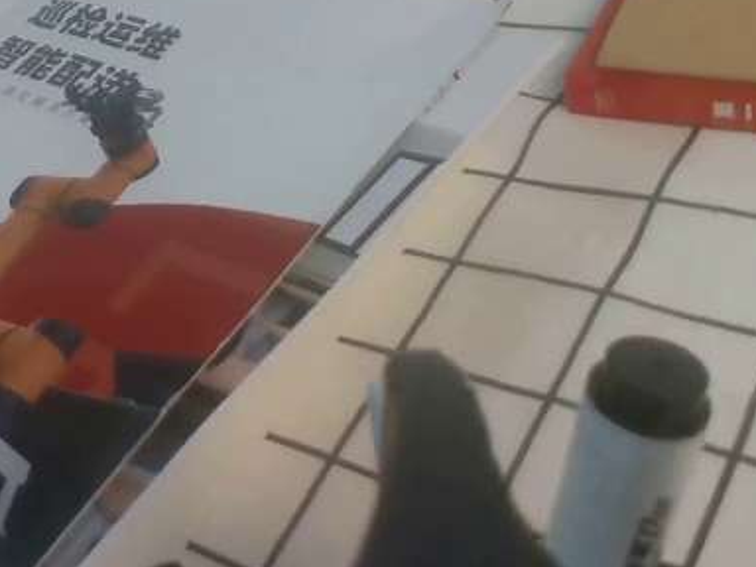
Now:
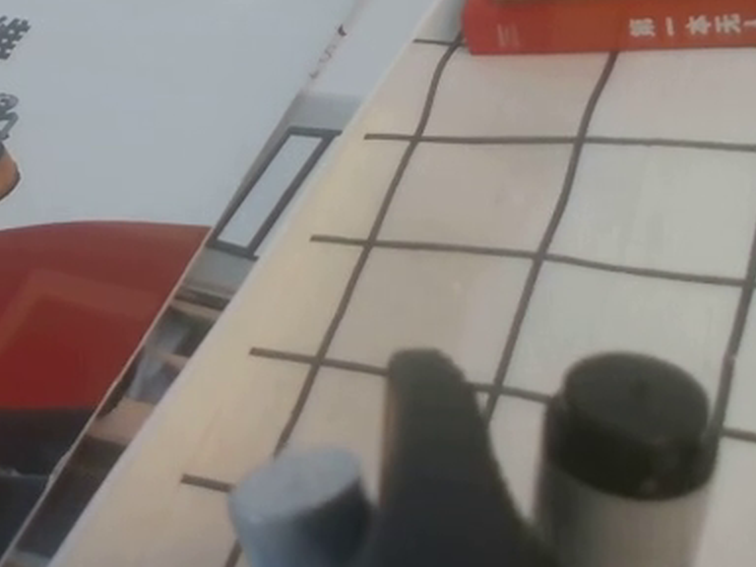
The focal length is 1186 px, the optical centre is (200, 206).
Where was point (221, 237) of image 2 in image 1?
[329, 235]
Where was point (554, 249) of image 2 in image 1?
[618, 288]
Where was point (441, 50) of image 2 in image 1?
[543, 104]
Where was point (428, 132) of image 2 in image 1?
[520, 174]
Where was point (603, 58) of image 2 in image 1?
[686, 131]
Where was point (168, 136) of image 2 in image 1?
[293, 145]
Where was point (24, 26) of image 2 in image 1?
[176, 34]
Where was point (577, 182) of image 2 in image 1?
[646, 235]
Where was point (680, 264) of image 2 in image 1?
[725, 316]
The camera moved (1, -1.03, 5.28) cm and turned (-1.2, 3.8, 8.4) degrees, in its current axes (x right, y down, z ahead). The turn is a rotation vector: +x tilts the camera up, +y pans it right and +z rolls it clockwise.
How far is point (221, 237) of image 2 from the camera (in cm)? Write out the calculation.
Same point in image 1: (329, 235)
Lens distortion: small
Corrected for the turn = (329, 235) rotated by (1.2, -3.8, -8.4) degrees = (251, 197)
Disparity in y = 197 - 237 = -40 px
Pixels from centre = 197 - 206 = -9 px
Depth = (focal length × move down - pixels from centre × move ahead) / disparity = (1186 × (-1.03) - (-9) × 5.28) / (-40) = (-1221.58 - (-47.52)) / (-40) = -1174.06 / (-40) = 29.4 cm
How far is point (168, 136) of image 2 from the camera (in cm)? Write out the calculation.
Same point in image 1: (293, 145)
Lens distortion: small
Corrected for the turn = (293, 145) rotated by (1.2, -3.8, -8.4) degrees = (203, 113)
Disparity in x = 203 - 168 = 35 px
Pixels from centre = 203 - 200 = 3 px
Depth = (focal length × move right - pixels from centre × move ahead) / disparity = (1186 × 1 - 3 × 5.28) / 35 = (1186 - 15.84) / 35 = 1170.16 / 35 = 33.4 cm
